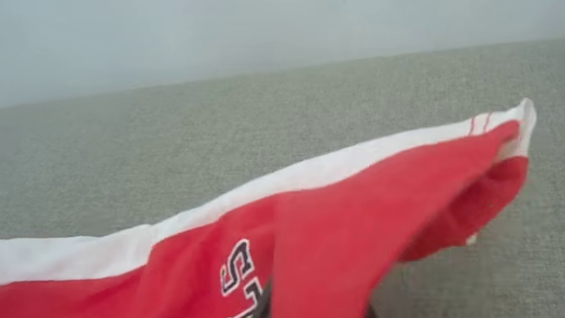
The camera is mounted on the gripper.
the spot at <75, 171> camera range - 253 millimetres
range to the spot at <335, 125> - 230 millimetres
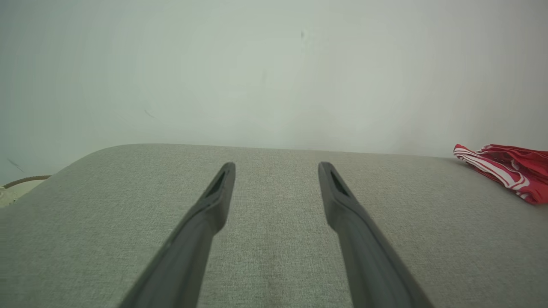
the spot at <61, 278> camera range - 161 millimetres
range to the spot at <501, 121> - 590 millimetres
